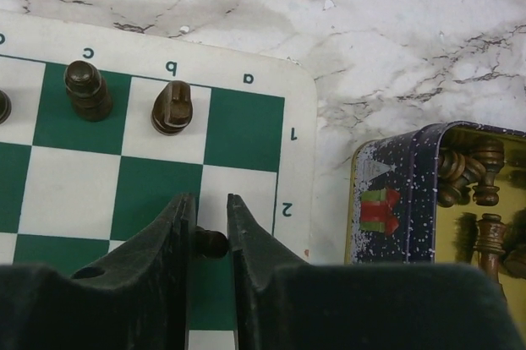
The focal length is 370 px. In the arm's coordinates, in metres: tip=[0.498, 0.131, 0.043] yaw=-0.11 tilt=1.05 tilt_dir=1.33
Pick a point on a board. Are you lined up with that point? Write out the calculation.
Board: pixel (35, 189)
Spot straight below the gripper: (203, 204)
Offset right in the picture ≈ -0.072 m
Offset up in the picture ≈ 0.006 m
Picture right, in the arm's axes = (cos(yaw), sin(yaw)) = (cos(-0.11), sin(-0.11)) = (0.994, -0.110)
Picture up, in the arm's axes = (-sin(yaw), cos(yaw)) = (0.110, 0.994)
Move = offset right × picture right + offset up × picture up = -0.072 × (0.994, -0.110) + 0.006 × (0.110, 0.994) = (-0.071, 0.014) m
Target = tip + move = (0.498, 0.131) + (-0.071, 0.014) = (0.427, 0.145) m
Distance to move = √((-0.071)² + 0.014²) = 0.072 m
Lined up (within 0.02 m)? 0.072 ≥ 0.02, so no
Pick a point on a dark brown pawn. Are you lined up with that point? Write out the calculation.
Dark brown pawn: pixel (85, 85)
Spot straight below the gripper: (203, 204)
Offset right in the picture ≈ -0.047 m
Offset up in the picture ≈ 0.039 m
Picture right, in the arm's axes = (cos(yaw), sin(yaw)) = (cos(-0.11), sin(-0.11)) = (0.994, -0.110)
Picture up, in the arm's axes = (-sin(yaw), cos(yaw)) = (0.110, 0.994)
Move = offset right × picture right + offset up × picture up = -0.047 × (0.994, -0.110) + 0.039 × (0.110, 0.994) = (-0.042, 0.044) m
Target = tip + move = (0.498, 0.131) + (-0.042, 0.044) = (0.456, 0.175) m
Distance to move = √((-0.042)² + 0.044²) = 0.061 m
Lined up (within 0.02 m)? 0.061 ≥ 0.02, so no
